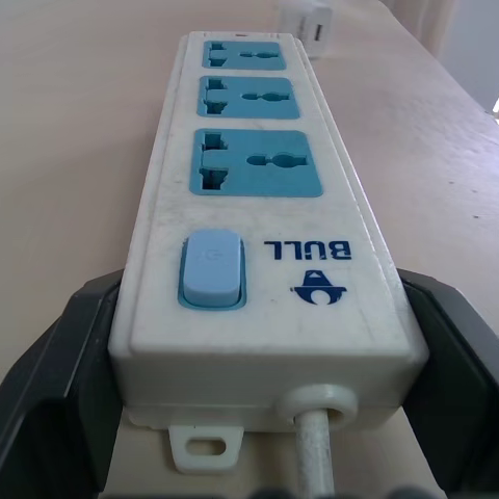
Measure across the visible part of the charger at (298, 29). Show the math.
Real size ~ 3.8 cm
Edges: (278, 29), (330, 29)
Apparent size = 330 - 278 = 52 px
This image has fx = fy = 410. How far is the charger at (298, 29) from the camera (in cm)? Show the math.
Distance from the camera = focal length * real size / apparent size = 410 * 3.8 / 52 = 30.0 cm
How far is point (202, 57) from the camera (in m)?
0.167
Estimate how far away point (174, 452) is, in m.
0.088
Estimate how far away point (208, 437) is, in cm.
8.7
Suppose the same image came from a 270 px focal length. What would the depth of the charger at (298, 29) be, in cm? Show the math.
Distance from the camera = focal length * real size / apparent size = 270 * 3.8 / 52 = 19.7 cm
